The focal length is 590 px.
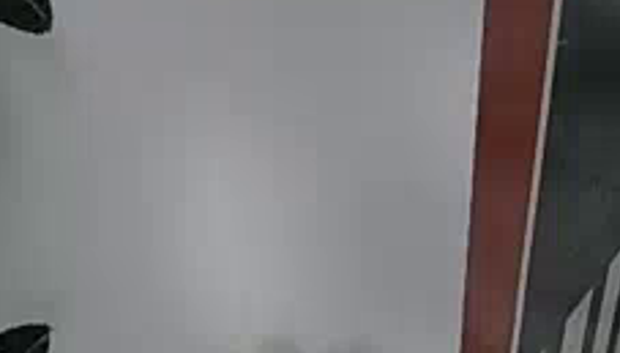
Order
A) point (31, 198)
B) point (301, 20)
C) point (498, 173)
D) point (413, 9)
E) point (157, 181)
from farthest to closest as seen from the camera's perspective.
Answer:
point (498, 173), point (413, 9), point (301, 20), point (157, 181), point (31, 198)

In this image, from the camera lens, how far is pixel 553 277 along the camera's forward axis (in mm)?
3660

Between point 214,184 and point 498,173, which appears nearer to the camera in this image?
point 214,184

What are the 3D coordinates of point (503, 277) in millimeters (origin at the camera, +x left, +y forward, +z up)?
(-992, 3081, -520)

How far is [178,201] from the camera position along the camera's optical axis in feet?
0.94

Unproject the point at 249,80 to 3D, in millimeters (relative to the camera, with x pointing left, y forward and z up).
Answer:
(31, 302, 49)

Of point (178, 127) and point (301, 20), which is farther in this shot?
point (301, 20)

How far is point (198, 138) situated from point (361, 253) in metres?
0.18

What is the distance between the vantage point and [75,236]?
0.809 feet

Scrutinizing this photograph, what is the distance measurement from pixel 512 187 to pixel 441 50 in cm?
261.2

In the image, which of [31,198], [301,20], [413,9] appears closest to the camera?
[31,198]

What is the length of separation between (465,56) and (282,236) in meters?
0.22

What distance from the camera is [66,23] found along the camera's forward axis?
22.2 centimetres

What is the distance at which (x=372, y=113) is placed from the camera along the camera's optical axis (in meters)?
0.39

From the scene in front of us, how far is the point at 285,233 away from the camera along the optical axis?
353mm

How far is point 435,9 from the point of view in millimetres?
420

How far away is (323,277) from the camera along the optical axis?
394 mm

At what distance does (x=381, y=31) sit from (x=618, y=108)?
408.4 cm

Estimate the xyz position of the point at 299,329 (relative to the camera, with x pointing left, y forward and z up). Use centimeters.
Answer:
(0.8, 38.8, -10.0)

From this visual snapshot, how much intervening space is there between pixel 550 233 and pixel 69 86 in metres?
3.55

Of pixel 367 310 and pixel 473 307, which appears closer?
pixel 367 310

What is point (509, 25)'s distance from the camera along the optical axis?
2.49m
